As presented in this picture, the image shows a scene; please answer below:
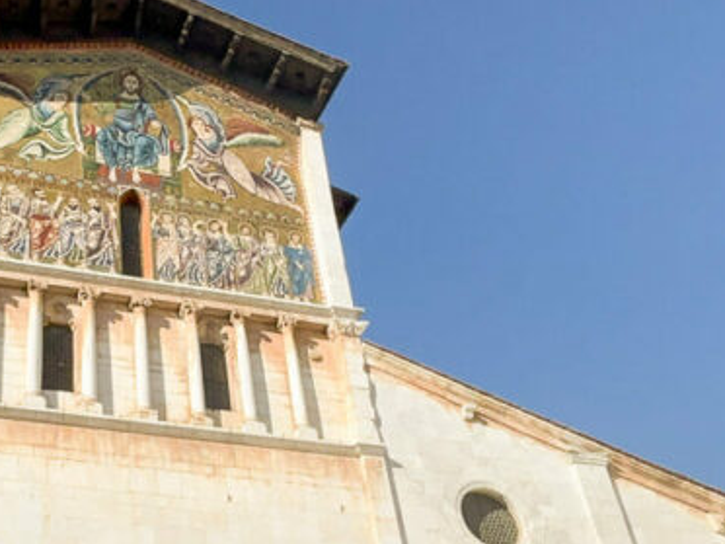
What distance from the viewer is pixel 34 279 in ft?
40.2

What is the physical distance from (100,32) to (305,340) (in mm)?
6485

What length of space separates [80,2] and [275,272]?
18.6ft

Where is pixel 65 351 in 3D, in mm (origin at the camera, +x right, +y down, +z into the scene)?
(-3814, 1004, 12112)

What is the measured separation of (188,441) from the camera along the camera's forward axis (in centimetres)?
1171

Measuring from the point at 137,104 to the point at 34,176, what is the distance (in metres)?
2.69

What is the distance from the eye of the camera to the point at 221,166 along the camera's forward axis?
1582 cm

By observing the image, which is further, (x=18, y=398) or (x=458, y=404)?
(x=458, y=404)

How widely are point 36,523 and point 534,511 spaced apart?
6.69 m

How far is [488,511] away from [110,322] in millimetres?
5563

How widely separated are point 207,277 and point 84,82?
419 centimetres

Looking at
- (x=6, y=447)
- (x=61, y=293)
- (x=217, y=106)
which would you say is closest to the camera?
(x=6, y=447)

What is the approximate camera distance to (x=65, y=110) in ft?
49.1

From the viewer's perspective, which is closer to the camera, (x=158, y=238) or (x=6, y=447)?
(x=6, y=447)

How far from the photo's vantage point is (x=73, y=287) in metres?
12.5

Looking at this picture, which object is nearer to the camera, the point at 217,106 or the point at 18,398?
the point at 18,398

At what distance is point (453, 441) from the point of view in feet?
45.1

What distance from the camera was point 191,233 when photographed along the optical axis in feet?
47.2

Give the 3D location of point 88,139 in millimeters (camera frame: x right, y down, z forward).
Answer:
(-4220, -2089, 14784)

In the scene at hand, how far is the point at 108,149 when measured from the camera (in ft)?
48.5

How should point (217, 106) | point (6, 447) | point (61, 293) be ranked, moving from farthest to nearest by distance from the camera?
point (217, 106), point (61, 293), point (6, 447)

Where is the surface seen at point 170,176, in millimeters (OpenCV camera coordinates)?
(-2983, -1505, 15059)

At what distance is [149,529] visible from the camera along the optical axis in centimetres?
1064
